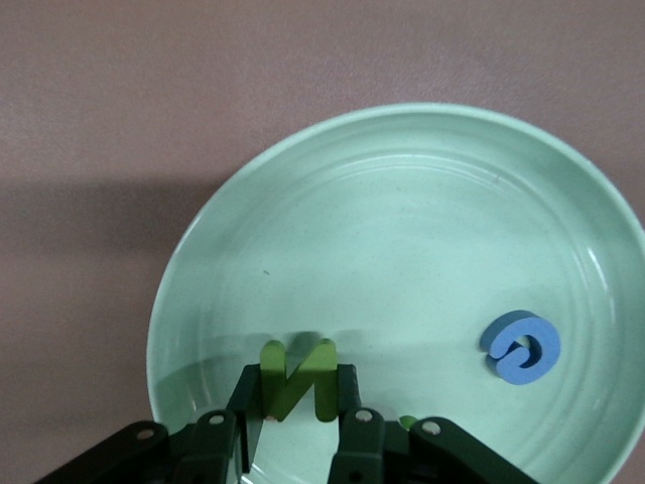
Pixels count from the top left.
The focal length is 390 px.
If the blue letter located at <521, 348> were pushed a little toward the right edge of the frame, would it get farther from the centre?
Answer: yes
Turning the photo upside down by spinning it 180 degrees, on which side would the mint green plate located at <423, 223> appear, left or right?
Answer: left
